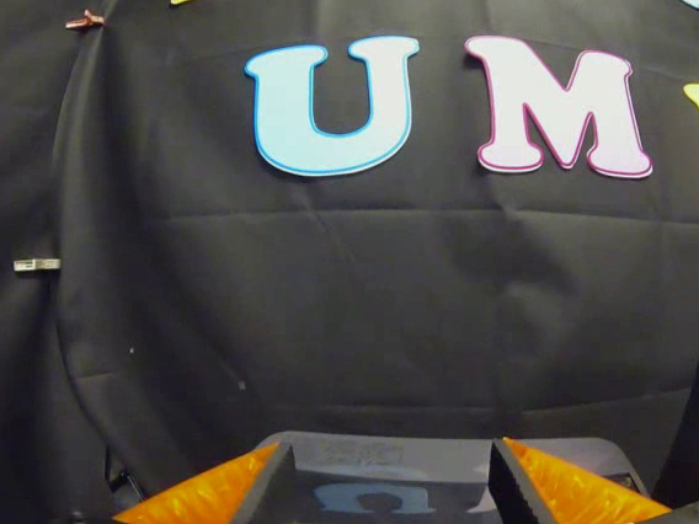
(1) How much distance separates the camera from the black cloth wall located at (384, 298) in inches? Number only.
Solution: 26.4
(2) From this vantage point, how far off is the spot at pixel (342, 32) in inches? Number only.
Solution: 26.2
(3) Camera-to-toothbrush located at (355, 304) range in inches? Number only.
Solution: No toothbrush in view
